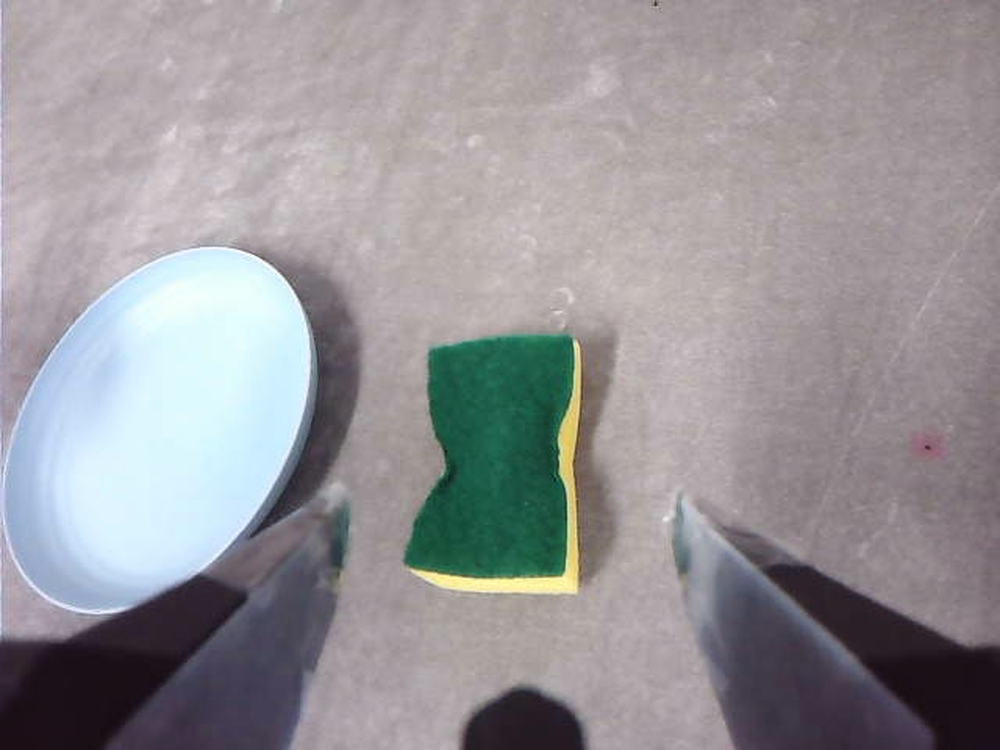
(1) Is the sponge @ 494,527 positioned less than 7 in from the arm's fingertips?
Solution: yes
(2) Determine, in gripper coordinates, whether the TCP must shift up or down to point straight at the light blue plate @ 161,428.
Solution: down
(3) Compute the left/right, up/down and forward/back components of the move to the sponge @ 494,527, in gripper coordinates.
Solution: left by 0.6 cm, down by 7.8 cm, forward by 11.1 cm
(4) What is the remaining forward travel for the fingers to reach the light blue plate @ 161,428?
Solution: 24.2 cm
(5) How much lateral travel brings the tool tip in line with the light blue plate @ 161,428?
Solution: left by 19.5 cm
